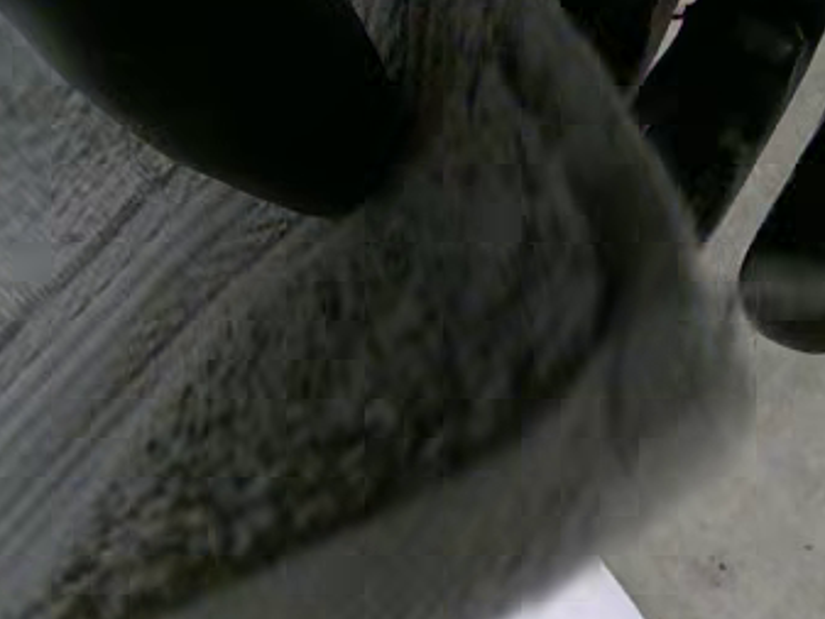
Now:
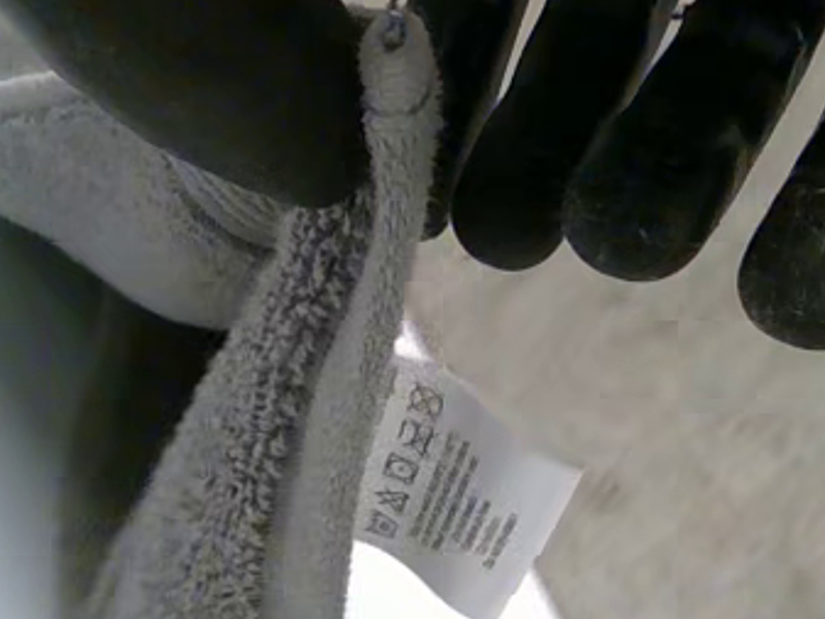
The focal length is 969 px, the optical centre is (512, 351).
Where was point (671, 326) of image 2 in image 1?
[750, 411]
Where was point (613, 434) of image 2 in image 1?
[714, 516]
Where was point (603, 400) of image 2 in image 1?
[700, 486]
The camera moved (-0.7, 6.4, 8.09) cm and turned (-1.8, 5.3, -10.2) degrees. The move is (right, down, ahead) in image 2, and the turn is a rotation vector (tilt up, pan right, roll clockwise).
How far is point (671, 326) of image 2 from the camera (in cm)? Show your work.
In image 1: (750, 411)
Lens distortion: small
With the camera's turn undone = (750, 411) rotated by (1.8, -5.3, 10.2) degrees = (646, 412)
Parallax in y = 412 - 326 = 86 px
Pixels from centre = 412 - 351 = 61 px
Depth = (focal length · move down - pixels from centre · move ahead) / parallax = (969 · 6.4 - 61 · 8.09) / 86 = (6201.6 - 493.49) / 86 = 5708.11 / 86 = 66.4 cm
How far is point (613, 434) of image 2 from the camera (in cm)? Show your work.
In image 1: (714, 516)
Lens distortion: small
With the camera's turn undone = (714, 516) rotated by (1.8, -5.3, 10.2) degrees = (593, 508)
Parallax in y = 508 - 434 = 74 px
Pixels from centre = 508 - 351 = 157 px
Depth = (focal length · move down - pixels from centre · move ahead) / parallax = (969 · 6.4 - 157 · 8.09) / 74 = (6201.6 - 1270.13) / 74 = 4931.47 / 74 = 66.6 cm
